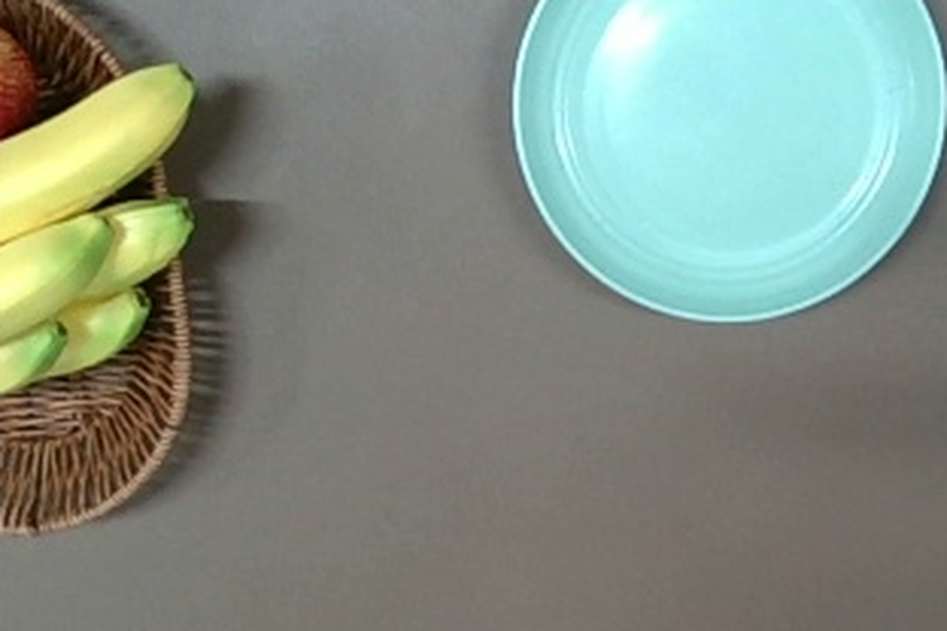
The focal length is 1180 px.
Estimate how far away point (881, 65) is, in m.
0.547
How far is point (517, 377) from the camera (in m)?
0.595
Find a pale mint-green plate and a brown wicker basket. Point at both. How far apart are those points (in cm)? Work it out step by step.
Pale mint-green plate: pixel (729, 65), depth ≈ 55.4 cm
Brown wicker basket: pixel (40, 459), depth ≈ 60.3 cm
Difference in the image plane ≈ 40.0 cm
Depth difference = 60.3 - 55.4 = 4.9 cm
Straight-line distance = sqrt(difference in the image plane^2 + depth difference^2) = sqrt(40.0^2 + 4.9^2) = 40.3 cm
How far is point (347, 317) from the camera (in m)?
0.591
